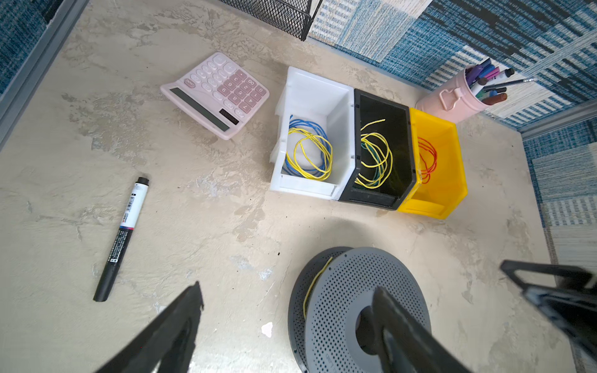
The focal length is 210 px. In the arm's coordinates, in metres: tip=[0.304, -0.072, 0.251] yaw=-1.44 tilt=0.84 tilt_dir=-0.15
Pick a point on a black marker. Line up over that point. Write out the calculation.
Black marker: pixel (123, 235)
Going straight down, the gripper lands at: (235, 271)
Gap right in the picture ≈ -0.145 m
Gap up in the picture ≈ 0.043 m
Picture right, in the arm's axes = (cos(yaw), sin(yaw)) = (cos(-1.44), sin(-1.44)) = (0.130, -0.991)
Picture up, in the arm's axes = (-sin(yaw), cos(yaw)) = (0.991, 0.130)
Move = gap right * picture right + gap up * picture up = -0.145 * (0.130, -0.991) + 0.043 * (0.991, 0.130) = (0.024, 0.149) m
Target = tip + move = (0.304, -0.072) + (0.024, 0.149) = (0.328, 0.077) m
Length of the move = sqrt(0.024^2 + 0.149^2) = 0.151 m
Lined up before moving (within 0.02 m)? 0.151 >= 0.02, so no
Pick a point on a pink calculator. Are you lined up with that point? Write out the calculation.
Pink calculator: pixel (215, 93)
Going straight down, the gripper lands at: (235, 271)
Gap right in the picture ≈ -0.055 m
Gap up in the picture ≈ 0.256 m
Picture right, in the arm's axes = (cos(yaw), sin(yaw)) = (cos(-1.44), sin(-1.44)) = (0.130, -0.991)
Picture up, in the arm's axes = (-sin(yaw), cos(yaw)) = (0.991, 0.130)
Move = gap right * picture right + gap up * picture up = -0.055 * (0.130, -0.991) + 0.256 * (0.991, 0.130) = (0.247, 0.088) m
Target = tip + move = (0.304, -0.072) + (0.247, 0.088) = (0.551, 0.016) m
Length of the move = sqrt(0.247^2 + 0.088^2) = 0.262 m
Lined up (within 0.02 m)? 0.262 >= 0.02, so no
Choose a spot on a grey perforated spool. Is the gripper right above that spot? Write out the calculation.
Grey perforated spool: pixel (355, 307)
Going straight down, the gripper lands at: (235, 271)
Gap right in the picture ≈ 0.154 m
Gap up in the picture ≈ -0.041 m
Picture right, in the arm's axes = (cos(yaw), sin(yaw)) = (cos(-1.44), sin(-1.44)) = (0.130, -0.991)
Picture up, in the arm's axes = (-sin(yaw), cos(yaw)) = (0.991, 0.130)
Move = gap right * picture right + gap up * picture up = 0.154 * (0.130, -0.991) + (-0.041) * (0.991, 0.130) = (-0.021, -0.158) m
Target = tip + move = (0.304, -0.072) + (-0.021, -0.158) = (0.283, -0.230) m
Length of the move = sqrt((-0.021)^2 + (-0.158)^2) = 0.159 m
Lined up (within 0.02 m)? 0.159 >= 0.02, so no
